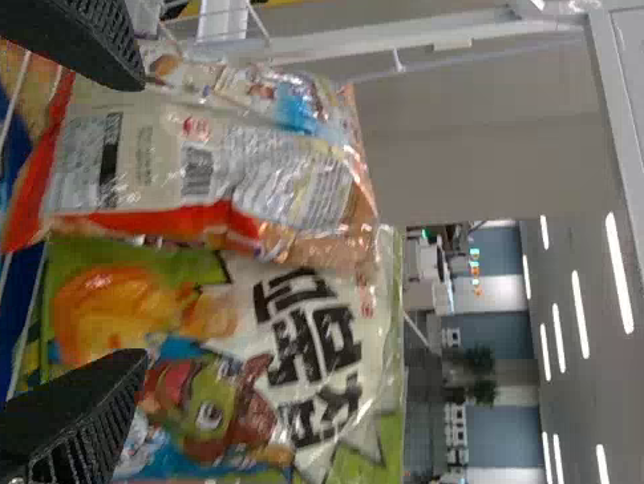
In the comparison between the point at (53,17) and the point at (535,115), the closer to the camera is the point at (53,17).
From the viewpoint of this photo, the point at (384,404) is 0.307 meters away.
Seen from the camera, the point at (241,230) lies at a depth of 0.311 meters.
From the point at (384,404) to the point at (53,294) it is 0.193 meters.
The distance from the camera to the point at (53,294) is 0.289 meters.
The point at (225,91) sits 0.316 meters from the camera.
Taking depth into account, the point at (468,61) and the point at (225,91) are 1.367 meters apart.
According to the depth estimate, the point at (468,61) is 1.510 meters from the camera.
